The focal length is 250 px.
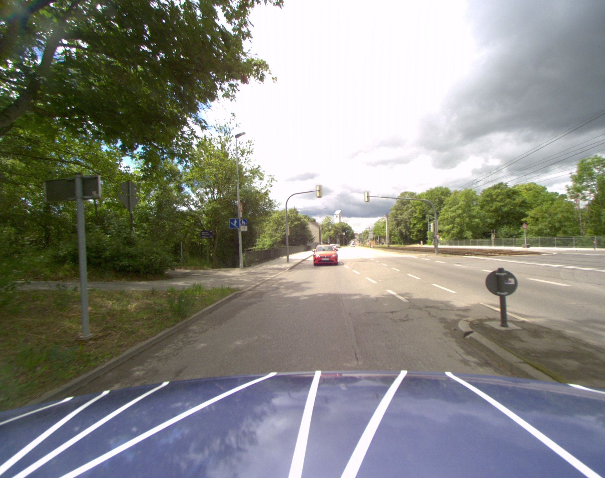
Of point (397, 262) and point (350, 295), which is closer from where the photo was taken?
point (350, 295)

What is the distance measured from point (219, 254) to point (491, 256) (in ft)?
80.6

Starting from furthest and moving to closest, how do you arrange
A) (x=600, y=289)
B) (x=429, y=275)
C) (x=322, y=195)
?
1. (x=322, y=195)
2. (x=429, y=275)
3. (x=600, y=289)

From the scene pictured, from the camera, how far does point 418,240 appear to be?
75839 mm

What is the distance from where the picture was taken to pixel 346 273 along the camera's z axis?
1556 centimetres

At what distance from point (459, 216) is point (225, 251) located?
2065 inches

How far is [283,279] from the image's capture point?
1210 centimetres

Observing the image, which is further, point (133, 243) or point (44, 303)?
point (133, 243)

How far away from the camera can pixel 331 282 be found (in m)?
12.0

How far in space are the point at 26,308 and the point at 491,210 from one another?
69.8 metres

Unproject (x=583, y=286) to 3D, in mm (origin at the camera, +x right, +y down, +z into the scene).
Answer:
(9918, 1658, 8240)

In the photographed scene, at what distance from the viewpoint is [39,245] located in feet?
55.4

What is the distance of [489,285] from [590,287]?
9.34ft

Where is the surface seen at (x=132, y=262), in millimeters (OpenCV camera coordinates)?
(-6636, 945, 10417)

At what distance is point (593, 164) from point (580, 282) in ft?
85.9

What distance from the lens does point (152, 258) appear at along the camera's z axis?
445 inches

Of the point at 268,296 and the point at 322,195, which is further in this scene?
the point at 322,195

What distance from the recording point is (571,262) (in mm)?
14910

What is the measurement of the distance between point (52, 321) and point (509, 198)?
72.4m

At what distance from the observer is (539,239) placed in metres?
30.4

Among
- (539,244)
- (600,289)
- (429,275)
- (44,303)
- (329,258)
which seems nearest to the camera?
(44,303)

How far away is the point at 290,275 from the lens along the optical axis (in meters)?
13.4

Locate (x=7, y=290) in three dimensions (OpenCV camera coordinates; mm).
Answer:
(-3873, 677, 3607)
